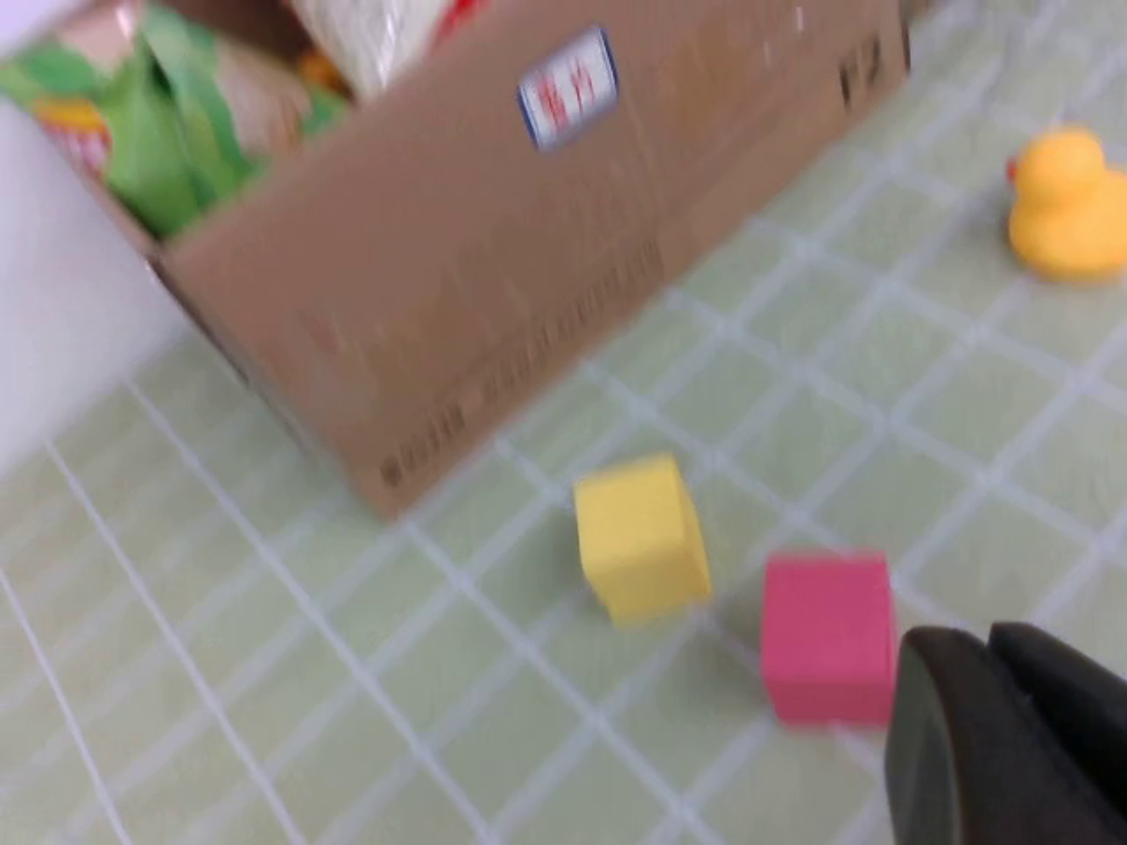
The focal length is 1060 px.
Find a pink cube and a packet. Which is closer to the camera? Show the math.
Pink cube: at (828, 602), depth ≈ 30.1 cm
Packet: at (169, 110), depth ≈ 34.7 cm
Depths: 30.1 < 34.7
Closer: pink cube
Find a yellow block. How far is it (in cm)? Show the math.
Location: (643, 555)
Endpoints: (619, 467), (659, 613)
Span in pixels = sqrt((659 - 619)^2 + (613 - 467)^2) = 151 px
True span ≈ 5.1 cm
Distance = focal length * true span / span in pixels = 1060 * 5.1 / 151 = 35.8 cm
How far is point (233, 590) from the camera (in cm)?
43.0
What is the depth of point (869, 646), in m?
0.290
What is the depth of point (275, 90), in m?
0.355
